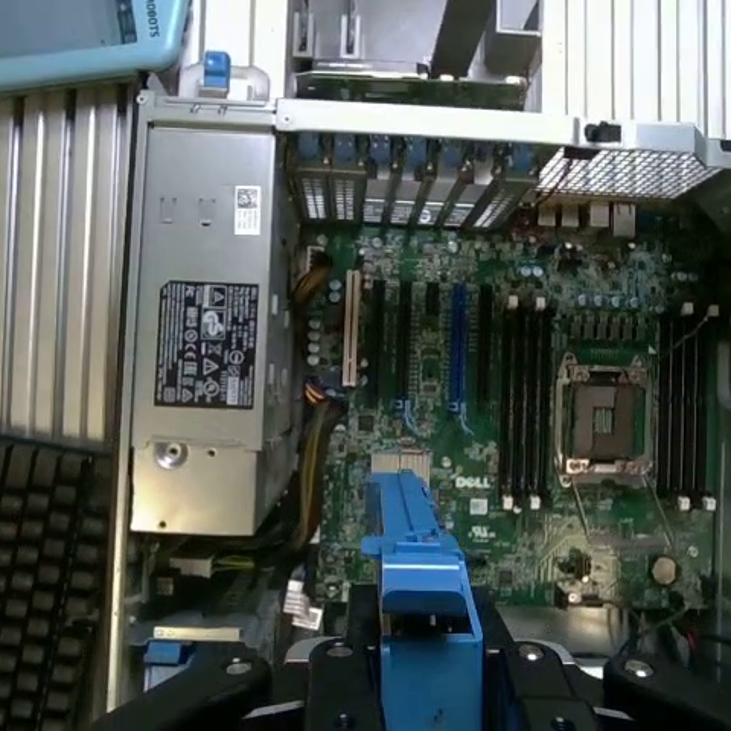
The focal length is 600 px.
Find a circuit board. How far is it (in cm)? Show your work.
Position in the image: (527, 369)
Edges: (507, 234), (520, 603)
Apparent size = √((520 - 507)² + (603 - 234)²) = 369 px
True size ≈ 28.4 cm
Depth = focal length · true size / apparent size = 600 · 28.4 / 369 = 46.2 cm
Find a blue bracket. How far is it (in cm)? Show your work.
Position in the image: (428, 669)
Edges: (381, 608), (472, 596)
Apparent size = √((472 - 381)² + (608 - 596)²) = 92 px
True size ≈ 1.7 cm
Depth = focal length · true size / apparent size = 600 · 1.7 / 92 = 11.1 cm
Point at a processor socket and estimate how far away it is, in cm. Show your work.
Position in the image: (605, 402)
Edges: (603, 366), (603, 478)
Apparent size = 478 - 366 = 112 px
True size ≈ 8.7 cm
Depth = focal length · true size / apparent size = 600 · 8.7 / 112 = 46.6 cm
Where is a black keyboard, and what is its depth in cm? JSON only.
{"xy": [9, 628], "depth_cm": 42.6}
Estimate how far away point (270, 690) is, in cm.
9.3
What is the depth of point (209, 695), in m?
0.086
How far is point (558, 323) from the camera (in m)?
0.465
